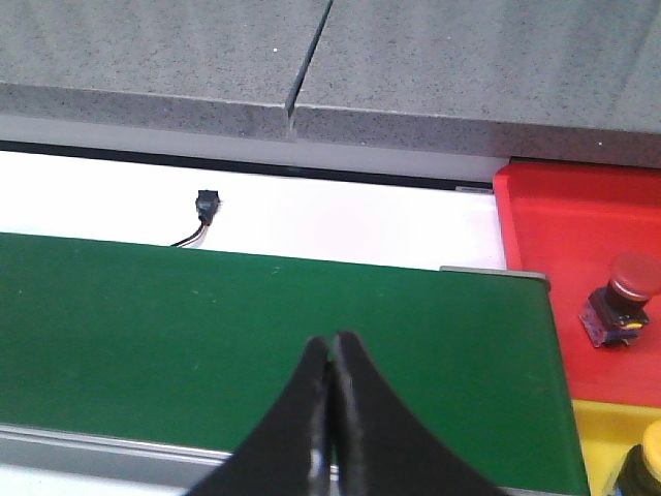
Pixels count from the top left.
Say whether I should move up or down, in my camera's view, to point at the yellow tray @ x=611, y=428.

In this camera frame, the fingers aim at the yellow tray @ x=611, y=428 once they move down.

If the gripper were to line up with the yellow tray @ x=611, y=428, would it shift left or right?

For alignment with the yellow tray @ x=611, y=428, the direction of travel is right.

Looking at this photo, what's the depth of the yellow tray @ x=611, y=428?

The yellow tray @ x=611, y=428 is at a depth of 0.352 metres.

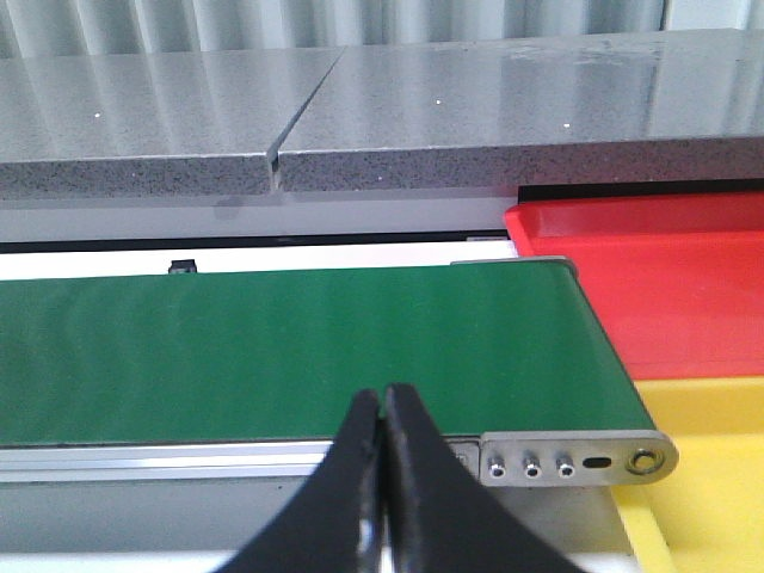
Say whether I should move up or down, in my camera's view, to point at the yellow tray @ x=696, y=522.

In this camera frame, the fingers aim at the yellow tray @ x=696, y=522 once they move down.

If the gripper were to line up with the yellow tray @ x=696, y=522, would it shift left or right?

For alignment with the yellow tray @ x=696, y=522, the direction of travel is right.

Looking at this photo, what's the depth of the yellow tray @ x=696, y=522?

The yellow tray @ x=696, y=522 is at a depth of 0.285 metres.

